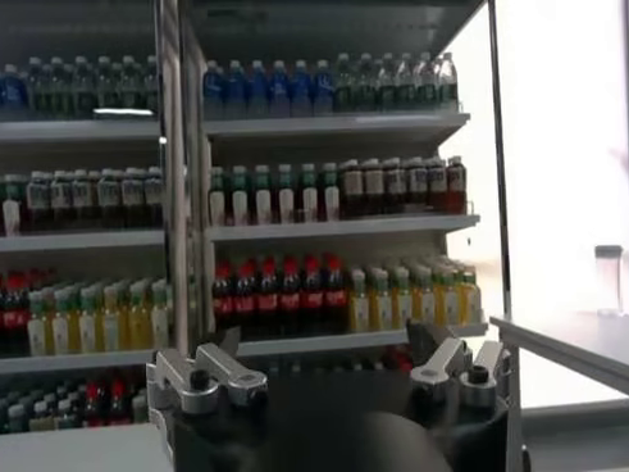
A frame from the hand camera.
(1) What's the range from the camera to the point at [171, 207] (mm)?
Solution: 1183 millimeters.
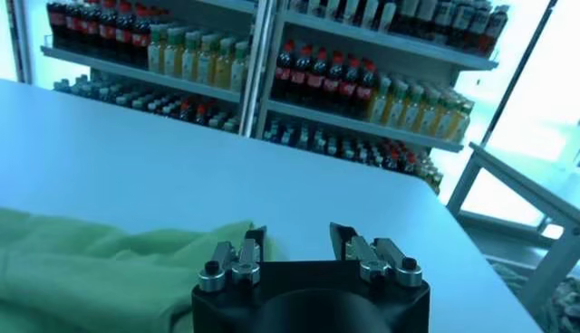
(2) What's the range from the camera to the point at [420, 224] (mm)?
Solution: 454 millimeters.
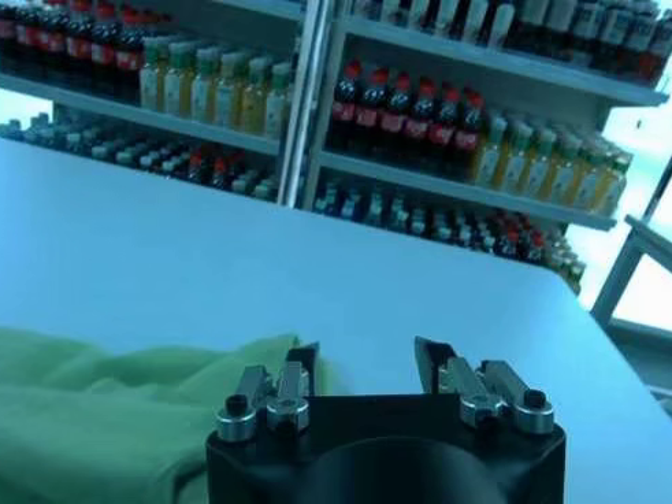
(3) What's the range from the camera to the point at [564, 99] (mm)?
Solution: 1315 millimeters.
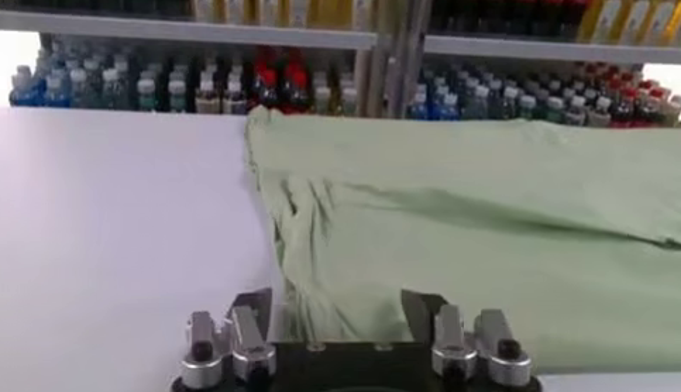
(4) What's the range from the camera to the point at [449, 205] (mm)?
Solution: 323 millimeters.
